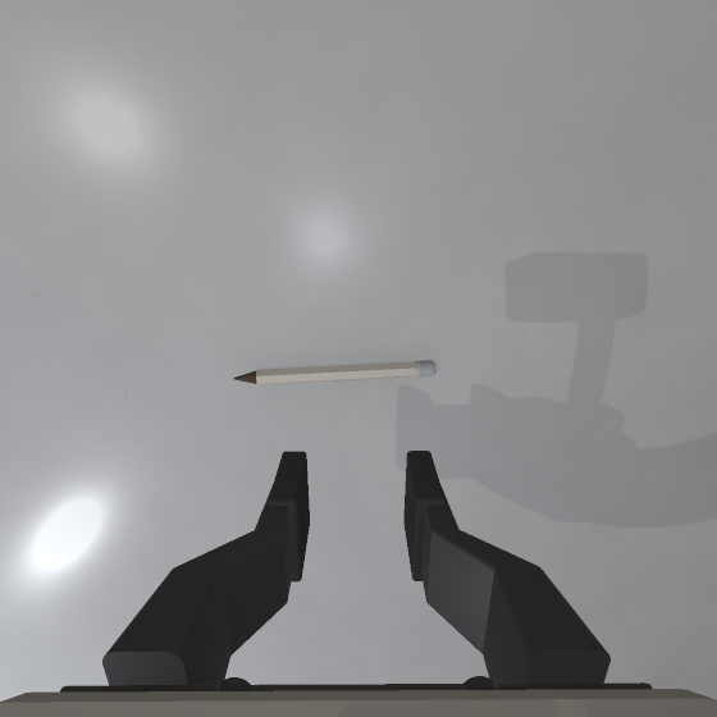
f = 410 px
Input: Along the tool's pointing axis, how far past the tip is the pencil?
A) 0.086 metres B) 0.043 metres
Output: A)
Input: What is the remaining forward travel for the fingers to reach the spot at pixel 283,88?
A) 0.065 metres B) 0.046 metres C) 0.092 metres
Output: C)
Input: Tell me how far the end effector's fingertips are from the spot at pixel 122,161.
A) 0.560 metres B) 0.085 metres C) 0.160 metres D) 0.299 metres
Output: C)
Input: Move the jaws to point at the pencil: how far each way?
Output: left 0.008 metres / up 0.001 metres
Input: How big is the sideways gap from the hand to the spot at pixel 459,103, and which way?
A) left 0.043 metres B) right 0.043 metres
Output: B)
